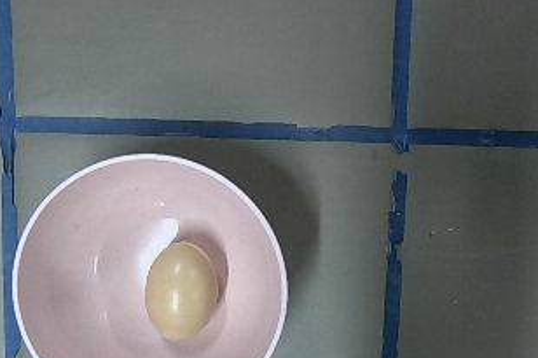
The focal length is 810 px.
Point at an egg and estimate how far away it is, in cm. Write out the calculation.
Pixel: (180, 287)
Endpoints: (181, 241), (181, 339)
Apparent size = 339 - 241 = 98 px
Actual size ≈ 5.8 cm
Distance from the camera = focal length × actual size / apparent size = 810 × 5.8 / 98 = 47.9 cm
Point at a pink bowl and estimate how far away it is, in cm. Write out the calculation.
Pixel: (95, 234)
Endpoints: (13, 288), (287, 288)
Apparent size = 287 - 13 = 274 px
Actual size ≈ 15.3 cm
Distance from the camera = focal length × actual size / apparent size = 810 × 15.3 / 274 = 45.2 cm
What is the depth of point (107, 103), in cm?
49.2
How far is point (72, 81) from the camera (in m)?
0.489
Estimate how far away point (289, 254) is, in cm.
50.5
